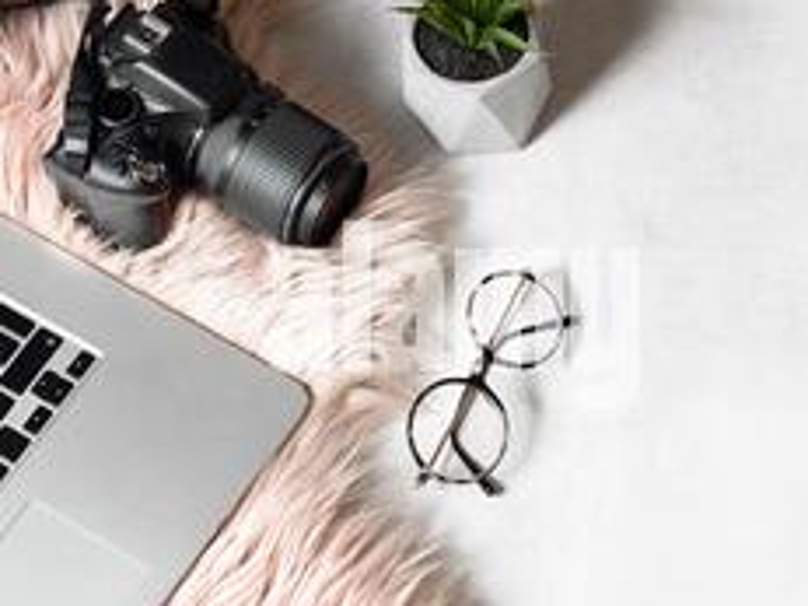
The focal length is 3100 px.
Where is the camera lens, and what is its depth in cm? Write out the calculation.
Location: (285, 169)
Opposite edges: (208, 134), (355, 204)
Span in pixels = sqrt((355 - 208)**2 + (204 - 134)**2) = 163 px
Actual span ~ 8.6 cm
Depth = focal length * actual span / span in pixels = 3100 * 8.6 / 163 = 163.6 cm
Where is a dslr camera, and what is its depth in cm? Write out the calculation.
Location: (194, 134)
Opposite edges: (71, 89), (358, 197)
Span in pixels = sqrt((358 - 71)**2 + (197 - 89)**2) = 307 px
Actual span ~ 16.2 cm
Depth = focal length * actual span / span in pixels = 3100 * 16.2 / 307 = 163.6 cm
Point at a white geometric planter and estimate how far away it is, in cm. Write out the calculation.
Location: (477, 99)
Opposite edges: (404, 96), (547, 99)
Span in pixels = sqrt((547 - 404)**2 + (99 - 96)**2) = 143 px
Actual span ~ 7.7 cm
Depth = focal length * actual span / span in pixels = 3100 * 7.7 / 143 = 166.9 cm
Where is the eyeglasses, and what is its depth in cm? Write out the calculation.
Location: (470, 401)
Opposite edges: (435, 481), (536, 278)
Span in pixels = sqrt((536 - 435)**2 + (481 - 278)**2) = 227 px
Actual span ~ 12.1 cm
Depth = focal length * actual span / span in pixels = 3100 * 12.1 / 227 = 165.2 cm
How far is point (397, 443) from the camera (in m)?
1.659
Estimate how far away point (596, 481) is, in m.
1.643
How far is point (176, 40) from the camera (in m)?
1.631
